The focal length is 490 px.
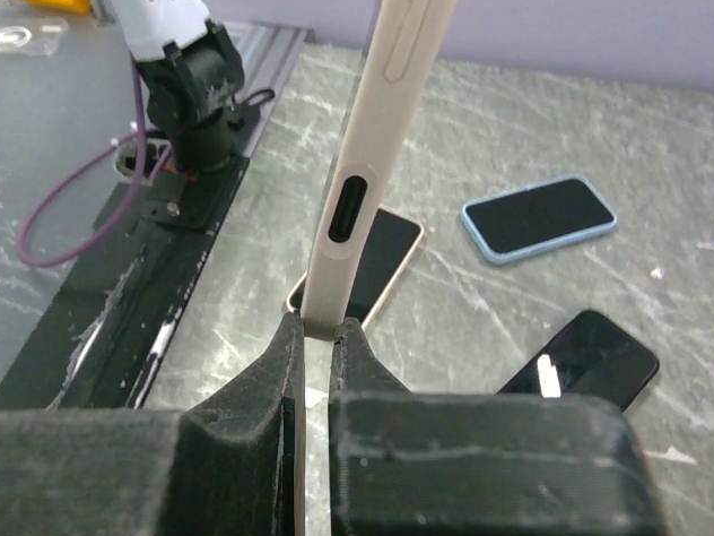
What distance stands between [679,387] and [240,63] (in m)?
0.48

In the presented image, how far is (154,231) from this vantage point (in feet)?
1.60

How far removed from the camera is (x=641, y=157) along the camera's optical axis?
57.7 centimetres

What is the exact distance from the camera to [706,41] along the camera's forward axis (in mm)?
631

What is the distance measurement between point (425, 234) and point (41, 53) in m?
0.59

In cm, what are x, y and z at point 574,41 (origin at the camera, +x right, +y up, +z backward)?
(29.1, 30.3, -65.5)

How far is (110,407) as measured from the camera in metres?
0.38

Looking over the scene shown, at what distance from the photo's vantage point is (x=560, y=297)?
460 millimetres

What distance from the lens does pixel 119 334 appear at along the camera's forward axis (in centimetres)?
42.0

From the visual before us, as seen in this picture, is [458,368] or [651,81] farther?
[651,81]

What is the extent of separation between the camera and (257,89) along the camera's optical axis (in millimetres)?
627

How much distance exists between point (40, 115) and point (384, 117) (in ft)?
2.13

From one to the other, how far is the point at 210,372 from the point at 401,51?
366mm

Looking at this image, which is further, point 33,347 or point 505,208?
point 505,208

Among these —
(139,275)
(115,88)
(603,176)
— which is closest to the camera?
(139,275)

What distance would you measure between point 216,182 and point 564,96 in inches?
18.05

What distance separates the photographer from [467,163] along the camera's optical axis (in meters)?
0.56

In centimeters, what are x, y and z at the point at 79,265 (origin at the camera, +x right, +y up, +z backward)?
(-26.3, 0.3, -45.7)

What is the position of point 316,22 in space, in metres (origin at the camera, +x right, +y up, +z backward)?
(-0.058, 0.355, -0.704)

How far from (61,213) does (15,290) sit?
9.5cm

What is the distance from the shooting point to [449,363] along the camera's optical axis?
418mm

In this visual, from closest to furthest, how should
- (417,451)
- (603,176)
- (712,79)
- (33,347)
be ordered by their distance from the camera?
(417,451) → (33,347) → (603,176) → (712,79)

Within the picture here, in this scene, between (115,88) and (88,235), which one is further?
(115,88)
